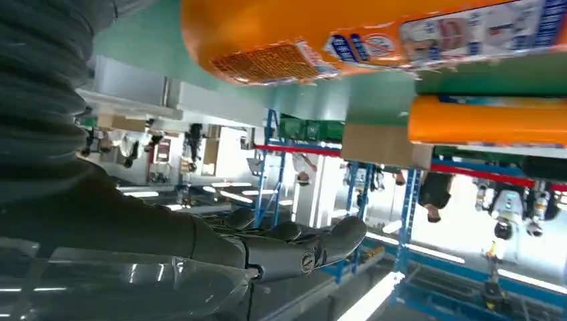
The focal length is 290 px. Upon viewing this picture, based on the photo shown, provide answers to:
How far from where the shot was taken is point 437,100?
40.3cm

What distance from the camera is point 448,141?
1.333ft

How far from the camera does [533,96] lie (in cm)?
35.6

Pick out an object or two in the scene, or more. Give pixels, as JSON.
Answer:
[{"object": "orange juice bottle", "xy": [374, 34]}]
